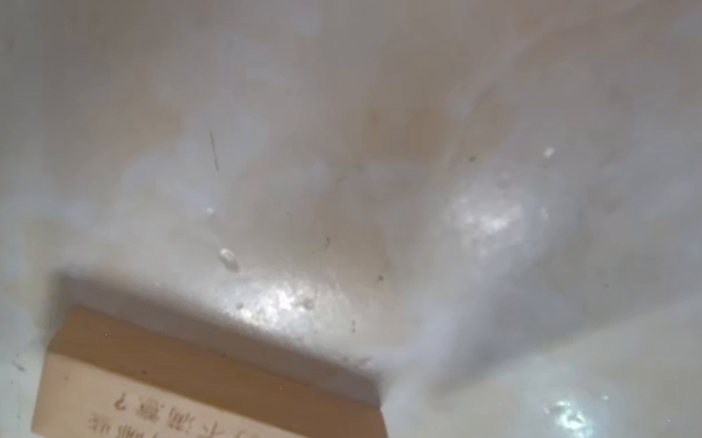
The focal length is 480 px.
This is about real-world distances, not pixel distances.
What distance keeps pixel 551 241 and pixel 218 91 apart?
68 mm

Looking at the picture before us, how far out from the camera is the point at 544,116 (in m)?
0.093

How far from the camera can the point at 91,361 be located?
86 mm

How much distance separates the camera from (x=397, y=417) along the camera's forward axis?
119 millimetres

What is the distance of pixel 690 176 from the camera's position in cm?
10.1

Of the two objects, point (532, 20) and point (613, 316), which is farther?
point (613, 316)

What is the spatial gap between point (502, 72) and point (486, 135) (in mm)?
10

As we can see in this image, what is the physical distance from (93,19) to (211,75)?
22mm

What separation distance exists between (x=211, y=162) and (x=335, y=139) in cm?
2.3

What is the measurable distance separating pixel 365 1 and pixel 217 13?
0.079 ft

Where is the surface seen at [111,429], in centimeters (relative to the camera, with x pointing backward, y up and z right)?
(-9.4, -4.3, -5.2)

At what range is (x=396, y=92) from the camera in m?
0.087

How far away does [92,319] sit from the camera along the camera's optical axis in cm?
9.4

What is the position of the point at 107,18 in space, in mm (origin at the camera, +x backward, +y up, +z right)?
(-74, 32, -41)

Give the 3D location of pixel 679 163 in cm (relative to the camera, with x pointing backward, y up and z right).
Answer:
(-10.0, 0.9, 5.5)

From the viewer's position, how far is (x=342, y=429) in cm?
10.6

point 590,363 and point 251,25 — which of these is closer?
point 251,25

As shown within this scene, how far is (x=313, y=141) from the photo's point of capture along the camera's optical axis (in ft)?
0.290

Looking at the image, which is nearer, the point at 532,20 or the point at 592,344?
the point at 532,20

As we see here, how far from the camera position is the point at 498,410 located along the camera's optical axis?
0.121 m

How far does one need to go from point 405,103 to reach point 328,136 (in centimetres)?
1.4
